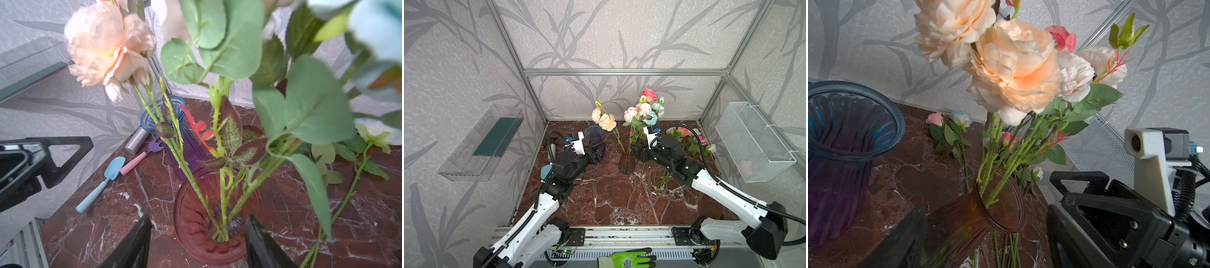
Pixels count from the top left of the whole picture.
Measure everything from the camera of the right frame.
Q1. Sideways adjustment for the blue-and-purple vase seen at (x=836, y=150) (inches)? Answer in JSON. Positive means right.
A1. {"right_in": -5.3}

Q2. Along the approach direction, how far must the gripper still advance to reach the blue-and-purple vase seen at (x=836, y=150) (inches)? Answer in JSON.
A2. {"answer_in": 2.4}

